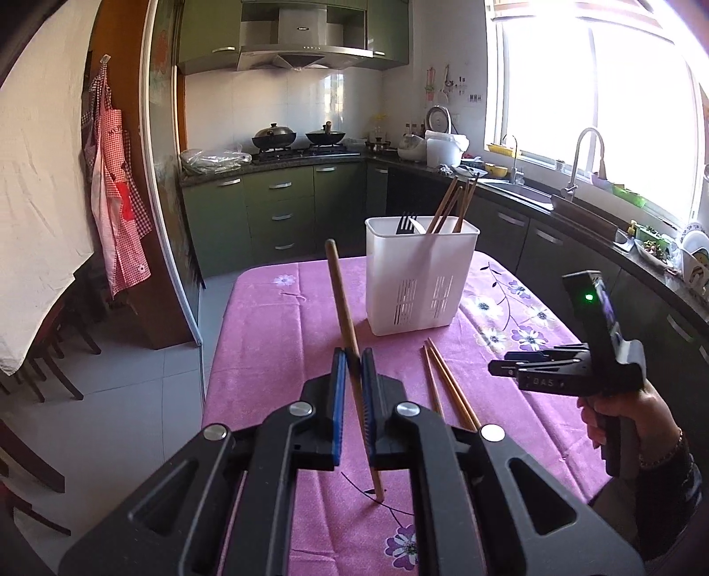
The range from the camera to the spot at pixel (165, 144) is 1088 millimetres.
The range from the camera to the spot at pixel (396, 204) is 1634 millimetres.
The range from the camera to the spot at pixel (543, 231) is 794 millimetres.
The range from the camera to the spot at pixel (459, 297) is 377 millimetres.
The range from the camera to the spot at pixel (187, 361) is 1211 millimetres.
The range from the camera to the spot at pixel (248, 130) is 1763 millimetres.
